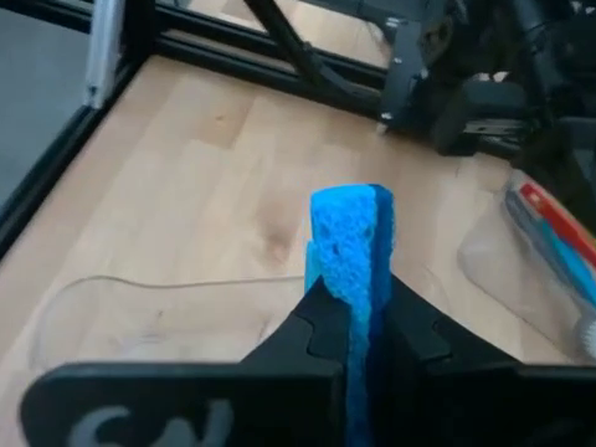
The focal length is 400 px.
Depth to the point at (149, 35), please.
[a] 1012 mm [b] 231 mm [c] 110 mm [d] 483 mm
d
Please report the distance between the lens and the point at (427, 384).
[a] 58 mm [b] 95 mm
a
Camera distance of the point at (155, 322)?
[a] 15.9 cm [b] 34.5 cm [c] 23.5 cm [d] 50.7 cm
b
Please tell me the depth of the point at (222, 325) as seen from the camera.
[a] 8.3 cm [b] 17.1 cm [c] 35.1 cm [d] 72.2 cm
c
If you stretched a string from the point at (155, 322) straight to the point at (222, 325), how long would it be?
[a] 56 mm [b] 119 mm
a
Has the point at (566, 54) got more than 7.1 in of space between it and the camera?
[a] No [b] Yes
b
